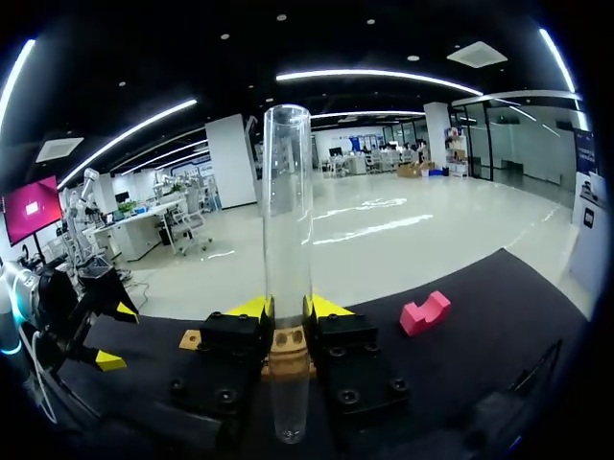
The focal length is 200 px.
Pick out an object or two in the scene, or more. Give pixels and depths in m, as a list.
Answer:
- tube (286, 241): 0.087 m

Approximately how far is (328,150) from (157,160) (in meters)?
5.362

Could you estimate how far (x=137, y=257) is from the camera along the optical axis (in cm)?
279.4

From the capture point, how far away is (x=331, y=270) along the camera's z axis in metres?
1.935

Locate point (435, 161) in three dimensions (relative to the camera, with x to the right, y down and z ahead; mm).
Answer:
(4208, -1861, 4820)

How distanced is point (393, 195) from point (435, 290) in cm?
404.0

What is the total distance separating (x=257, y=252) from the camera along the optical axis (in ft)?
8.382

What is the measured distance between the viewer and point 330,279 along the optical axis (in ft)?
5.917

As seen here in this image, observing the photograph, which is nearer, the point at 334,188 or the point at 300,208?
the point at 300,208

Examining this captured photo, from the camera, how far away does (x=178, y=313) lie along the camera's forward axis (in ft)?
4.913

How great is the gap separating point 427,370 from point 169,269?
291.4cm

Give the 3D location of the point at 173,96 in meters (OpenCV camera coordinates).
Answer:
(-2.170, -2.275, 2.608)

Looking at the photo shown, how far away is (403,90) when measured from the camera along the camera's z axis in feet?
12.698

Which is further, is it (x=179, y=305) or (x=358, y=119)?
(x=358, y=119)

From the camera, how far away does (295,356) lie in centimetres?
8.3

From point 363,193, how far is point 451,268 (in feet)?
9.871

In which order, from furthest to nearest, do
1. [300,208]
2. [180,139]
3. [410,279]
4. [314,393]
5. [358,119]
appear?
[358,119]
[180,139]
[410,279]
[314,393]
[300,208]

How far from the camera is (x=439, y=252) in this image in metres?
1.782
